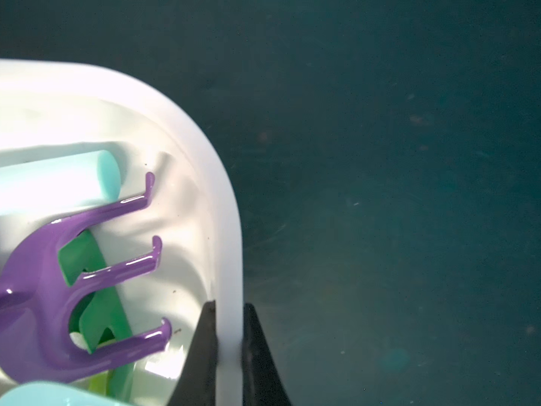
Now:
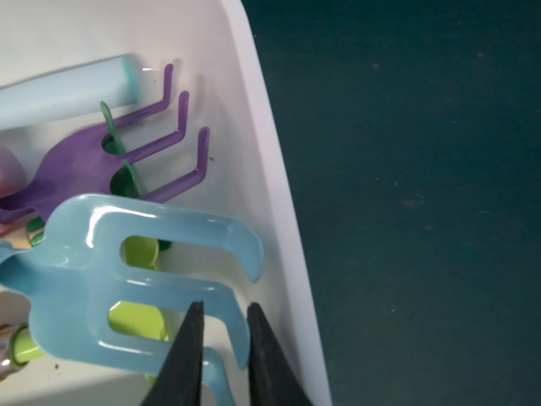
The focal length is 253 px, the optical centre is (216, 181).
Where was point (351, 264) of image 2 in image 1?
[337, 155]
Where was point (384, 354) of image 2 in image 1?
[335, 239]
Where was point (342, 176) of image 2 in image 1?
[365, 68]
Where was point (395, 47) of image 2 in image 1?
out of view
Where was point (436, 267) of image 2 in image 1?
[416, 188]
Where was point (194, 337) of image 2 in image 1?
on the gripper
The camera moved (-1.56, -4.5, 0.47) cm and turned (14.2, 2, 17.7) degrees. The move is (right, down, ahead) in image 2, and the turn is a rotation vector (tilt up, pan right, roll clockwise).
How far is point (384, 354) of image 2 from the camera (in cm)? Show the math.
Match in image 1: (335, 239)
Lens distortion: small, but non-square pixels can throw off triangulation
Estimated depth ≈ 14.6 cm
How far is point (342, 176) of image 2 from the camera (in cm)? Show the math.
Match in image 1: (365, 68)
Lens distortion: small, but non-square pixels can throw off triangulation
Estimated depth ≈ 16.8 cm
